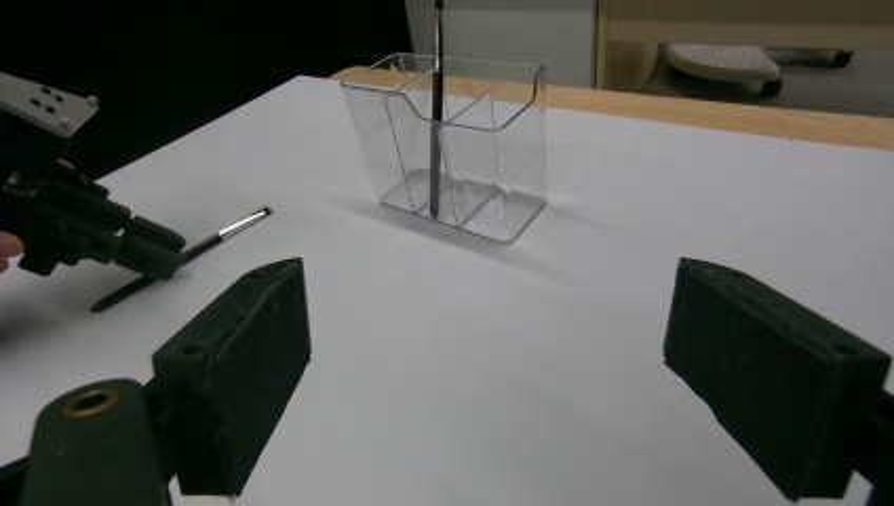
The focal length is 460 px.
teleop here, will the holder fit between the pads at 6.8 in open? (Y/N) -> Y.
